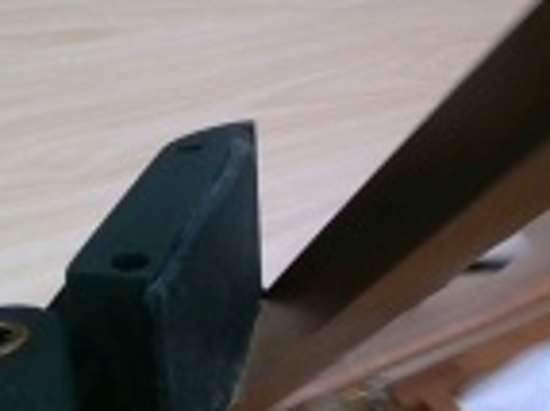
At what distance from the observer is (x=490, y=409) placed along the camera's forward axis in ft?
0.695

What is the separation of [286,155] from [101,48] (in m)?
0.085

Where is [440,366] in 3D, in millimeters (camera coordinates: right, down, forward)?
(41, 39, 203)

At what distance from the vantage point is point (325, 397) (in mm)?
193

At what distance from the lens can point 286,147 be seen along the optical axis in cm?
31.6

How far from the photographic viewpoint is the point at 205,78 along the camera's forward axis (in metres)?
0.334

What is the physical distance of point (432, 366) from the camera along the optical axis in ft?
0.664

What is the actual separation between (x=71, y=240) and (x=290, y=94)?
110 mm

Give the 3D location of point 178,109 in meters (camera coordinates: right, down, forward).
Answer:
(-0.035, -0.036, 0.319)

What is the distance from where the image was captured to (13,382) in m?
0.065

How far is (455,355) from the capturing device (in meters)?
0.206

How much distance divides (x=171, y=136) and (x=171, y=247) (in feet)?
0.783

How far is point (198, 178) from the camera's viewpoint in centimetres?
8.6

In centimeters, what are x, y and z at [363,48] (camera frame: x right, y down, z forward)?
(4.0, -7.1, 36.9)

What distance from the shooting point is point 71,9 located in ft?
1.134
